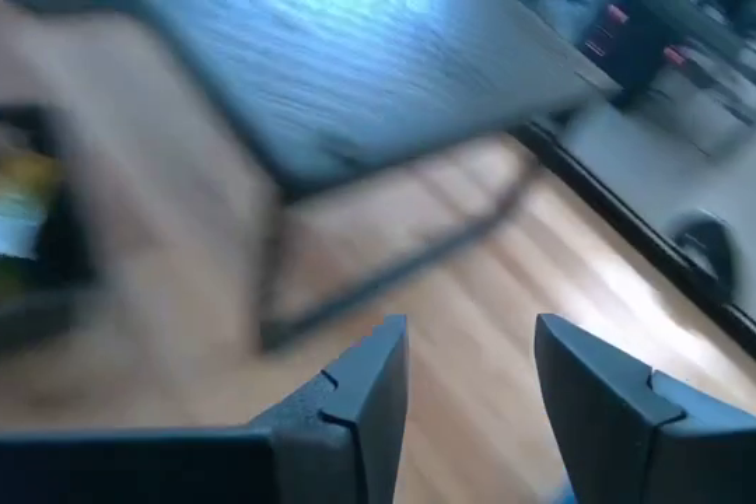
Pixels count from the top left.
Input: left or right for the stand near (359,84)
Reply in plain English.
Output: Relative to the end effector, the stand near (359,84) falls on the left.
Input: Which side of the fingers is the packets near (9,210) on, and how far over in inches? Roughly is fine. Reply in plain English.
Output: Relative to the jaws, the side-to-side position of the packets near (9,210) is 8 in left.
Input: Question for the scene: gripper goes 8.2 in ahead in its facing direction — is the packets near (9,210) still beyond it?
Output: Nope.
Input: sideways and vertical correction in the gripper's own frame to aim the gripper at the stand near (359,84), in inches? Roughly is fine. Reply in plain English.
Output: Aligning the claw with the stand near (359,84) in the gripper's frame takes 2 in left and 2 in up.
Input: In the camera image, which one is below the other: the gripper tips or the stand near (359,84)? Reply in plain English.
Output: The gripper tips appear below the stand near (359,84) in the camera image.
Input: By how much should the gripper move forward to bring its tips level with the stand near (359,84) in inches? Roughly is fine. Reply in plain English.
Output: Along where the gripper points, the separation between its tips and the stand near (359,84) is 4 in.
